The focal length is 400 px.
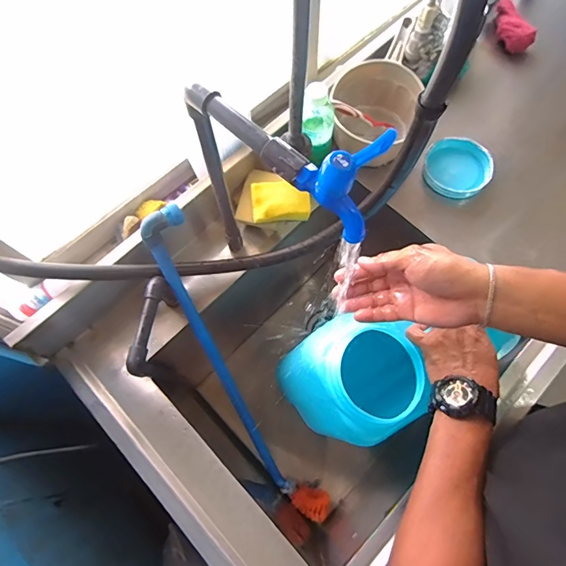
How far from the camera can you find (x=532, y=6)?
94.7 cm

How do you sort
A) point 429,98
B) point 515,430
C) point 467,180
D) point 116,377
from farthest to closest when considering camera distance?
1. point 467,180
2. point 116,377
3. point 515,430
4. point 429,98

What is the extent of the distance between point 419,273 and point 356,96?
504 mm

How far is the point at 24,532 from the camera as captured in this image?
56.6 centimetres

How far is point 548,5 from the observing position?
3.056 ft

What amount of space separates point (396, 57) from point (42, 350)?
79.2 centimetres

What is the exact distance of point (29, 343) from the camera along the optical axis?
1.986 ft

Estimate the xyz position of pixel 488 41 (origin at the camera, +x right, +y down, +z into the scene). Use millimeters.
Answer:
(448, -526, 872)

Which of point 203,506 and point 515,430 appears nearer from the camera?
point 515,430

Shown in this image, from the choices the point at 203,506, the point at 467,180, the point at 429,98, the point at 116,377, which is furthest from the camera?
the point at 467,180

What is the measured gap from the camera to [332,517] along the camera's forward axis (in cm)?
85.9

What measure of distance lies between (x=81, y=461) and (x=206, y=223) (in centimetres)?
55.7

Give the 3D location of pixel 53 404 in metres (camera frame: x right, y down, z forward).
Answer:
(-0.445, 0.236, 0.778)

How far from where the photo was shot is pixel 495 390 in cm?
45.4

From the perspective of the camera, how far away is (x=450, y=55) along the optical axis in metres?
0.30

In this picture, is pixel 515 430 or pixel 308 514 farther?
pixel 308 514

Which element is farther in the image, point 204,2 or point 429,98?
point 204,2

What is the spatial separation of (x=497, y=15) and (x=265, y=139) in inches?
32.66

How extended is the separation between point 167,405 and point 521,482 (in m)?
0.48

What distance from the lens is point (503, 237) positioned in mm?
722

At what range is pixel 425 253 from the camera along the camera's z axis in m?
0.41

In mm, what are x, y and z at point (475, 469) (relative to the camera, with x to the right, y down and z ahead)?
(192, 186, 400)

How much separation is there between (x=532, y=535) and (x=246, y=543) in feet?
1.28
